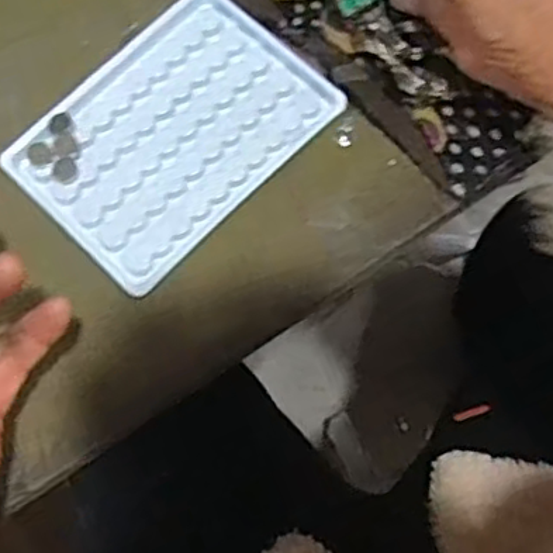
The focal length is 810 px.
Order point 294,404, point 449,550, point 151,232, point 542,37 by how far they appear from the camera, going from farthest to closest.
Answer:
point 294,404, point 449,550, point 151,232, point 542,37

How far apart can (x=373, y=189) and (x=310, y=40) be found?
3.10 inches

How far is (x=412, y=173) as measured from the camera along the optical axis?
14.33 inches

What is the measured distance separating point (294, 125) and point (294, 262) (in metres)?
0.064

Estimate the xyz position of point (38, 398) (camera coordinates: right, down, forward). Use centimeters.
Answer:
(-10.0, 5.2, 34.0)

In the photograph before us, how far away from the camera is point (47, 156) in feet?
1.186

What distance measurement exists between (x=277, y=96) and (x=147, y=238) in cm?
9.0

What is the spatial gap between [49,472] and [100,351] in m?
0.054

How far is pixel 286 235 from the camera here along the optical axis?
353 millimetres

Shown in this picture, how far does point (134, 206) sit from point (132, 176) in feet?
0.048

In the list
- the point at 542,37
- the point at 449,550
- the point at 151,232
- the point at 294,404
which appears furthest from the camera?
the point at 294,404

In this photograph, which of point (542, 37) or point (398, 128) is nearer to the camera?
point (542, 37)

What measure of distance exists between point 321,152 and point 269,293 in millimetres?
71

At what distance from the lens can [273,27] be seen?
0.383 m

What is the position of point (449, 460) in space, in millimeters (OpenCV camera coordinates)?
(99, 105, 463)

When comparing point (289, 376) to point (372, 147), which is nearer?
point (372, 147)

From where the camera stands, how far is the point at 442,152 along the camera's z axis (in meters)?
0.361

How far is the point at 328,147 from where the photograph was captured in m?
0.370

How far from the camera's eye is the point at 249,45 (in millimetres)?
382

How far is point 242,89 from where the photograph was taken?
0.376 meters

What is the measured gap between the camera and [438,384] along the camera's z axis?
1.018 meters

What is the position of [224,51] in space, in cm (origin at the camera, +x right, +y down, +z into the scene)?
(-2.5, -10.6, 38.2)
